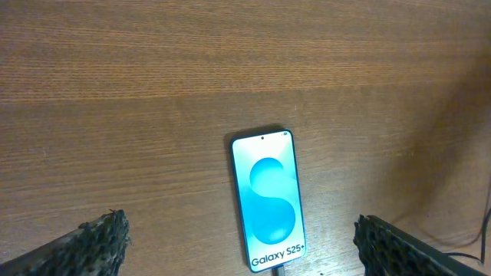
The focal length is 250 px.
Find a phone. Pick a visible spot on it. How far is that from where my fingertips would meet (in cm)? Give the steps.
Where the fingertips would meet: at (243, 226), depth ≈ 9.5 cm
Phone: at (263, 152), depth ≈ 28.4 cm
Forward = object depth − fingertip depth = 28.4 − 9.5 = 18.9 cm
Right of the fingertips ≈ 2.1 cm
Down from the fingertips ≈ -1.8 cm
Total distance = √(forward² + right² + down²) = √(18.9² + 2.1² + (-1.8)²) = 19.1 cm
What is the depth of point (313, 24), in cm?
31.0
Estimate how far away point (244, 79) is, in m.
0.28
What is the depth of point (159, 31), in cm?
25.3
